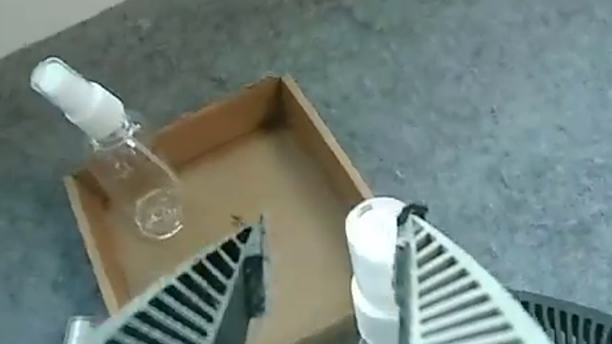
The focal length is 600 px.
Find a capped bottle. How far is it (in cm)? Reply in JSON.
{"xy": [130, 167], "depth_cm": 32.1}
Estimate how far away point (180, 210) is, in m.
0.387
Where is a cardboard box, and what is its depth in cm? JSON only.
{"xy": [315, 154], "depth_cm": 38.3}
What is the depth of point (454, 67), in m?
0.428
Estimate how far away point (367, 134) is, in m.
0.407
